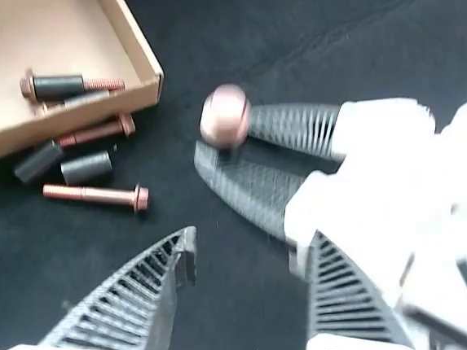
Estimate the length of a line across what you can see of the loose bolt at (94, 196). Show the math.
Physical size ≈ 8.4 cm
Endpoints: (44, 196), (147, 198)
Size in the image = √((147 − 44)² + (198 − 196)²) = 103 px
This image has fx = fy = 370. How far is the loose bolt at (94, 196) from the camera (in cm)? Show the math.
Distance = focal length × physical size ÷ size in the image = 370 × 8.4 ÷ 103 = 30.2 cm
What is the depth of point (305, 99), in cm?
39.5
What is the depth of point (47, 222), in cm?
29.3
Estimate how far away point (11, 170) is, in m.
0.309
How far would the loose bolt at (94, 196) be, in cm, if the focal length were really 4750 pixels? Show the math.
Distance = focal length × physical size ÷ size in the image = 4750 × 8.4 ÷ 103 = 387.4 cm
